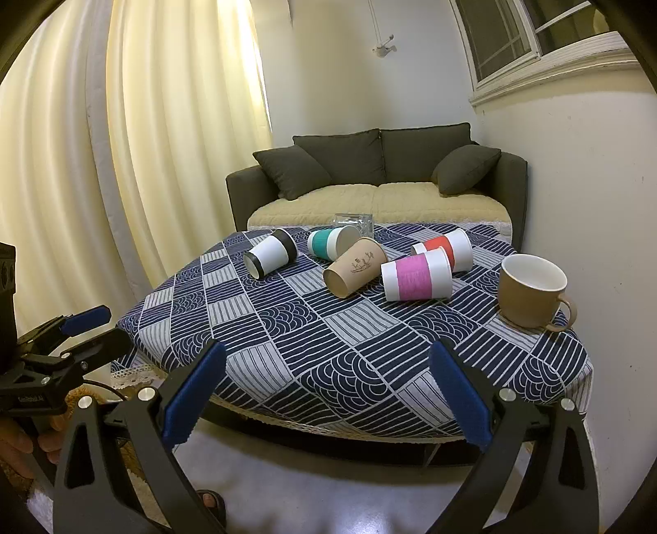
Estimate where the brown mug is relative to the camera in 3D, returning x, y, z in millimetres with axes x right, y down, z forward.
(233, 19, 214)

